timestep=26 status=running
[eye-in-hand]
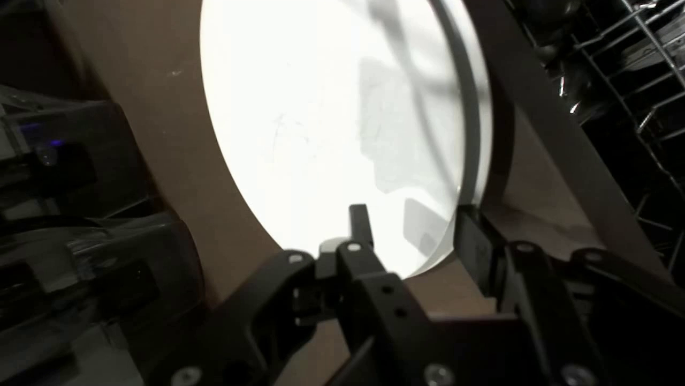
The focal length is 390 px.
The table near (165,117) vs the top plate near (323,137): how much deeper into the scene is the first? 0.21m
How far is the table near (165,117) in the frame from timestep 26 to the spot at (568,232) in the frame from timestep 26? 0.40m
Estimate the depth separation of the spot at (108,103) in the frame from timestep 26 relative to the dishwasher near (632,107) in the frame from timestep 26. 0.14m
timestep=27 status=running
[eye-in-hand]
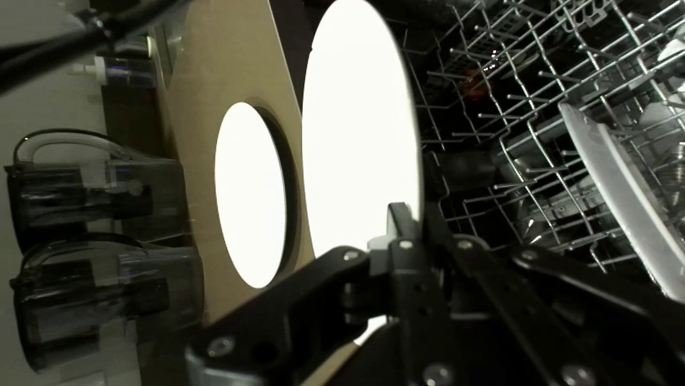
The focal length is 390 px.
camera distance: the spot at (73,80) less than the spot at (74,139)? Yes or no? no
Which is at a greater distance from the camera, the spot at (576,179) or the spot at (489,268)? the spot at (576,179)
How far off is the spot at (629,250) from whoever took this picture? 0.43m
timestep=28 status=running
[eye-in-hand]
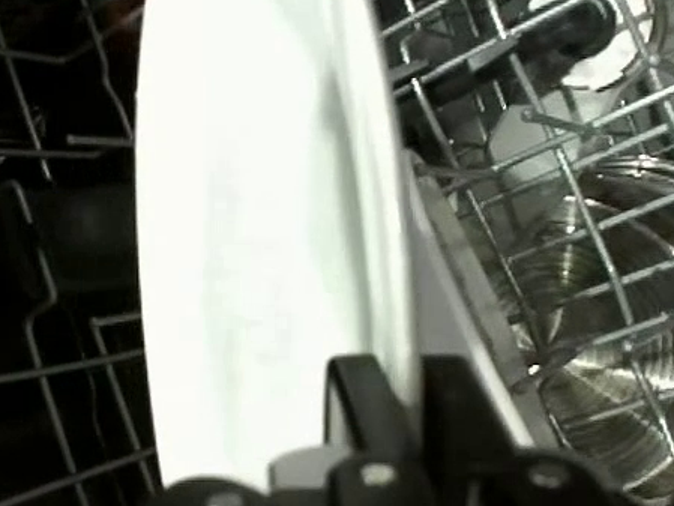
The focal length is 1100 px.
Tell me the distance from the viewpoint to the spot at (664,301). 0.51m
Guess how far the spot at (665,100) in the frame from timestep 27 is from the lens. 0.38m
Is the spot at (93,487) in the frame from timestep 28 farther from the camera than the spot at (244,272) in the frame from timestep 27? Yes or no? yes
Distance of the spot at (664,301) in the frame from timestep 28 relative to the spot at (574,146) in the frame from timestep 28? 0.08m
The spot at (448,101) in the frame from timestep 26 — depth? 0.15m
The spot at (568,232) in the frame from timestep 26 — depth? 0.16m
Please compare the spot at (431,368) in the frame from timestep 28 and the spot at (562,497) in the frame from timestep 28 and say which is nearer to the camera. the spot at (562,497) in the frame from timestep 28
